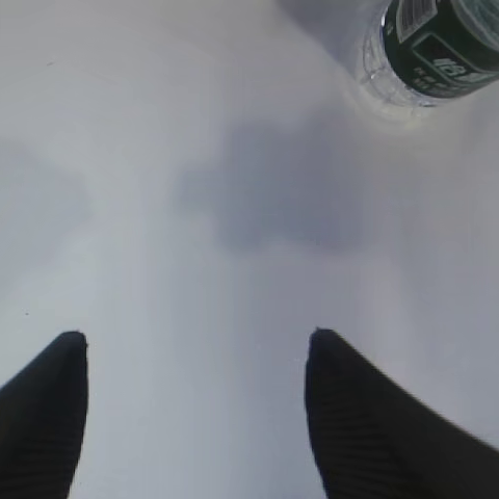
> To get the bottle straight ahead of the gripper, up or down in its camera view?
up
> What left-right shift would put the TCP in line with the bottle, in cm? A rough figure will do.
right 10 centimeters
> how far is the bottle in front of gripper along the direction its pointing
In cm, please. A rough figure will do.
~12 centimeters
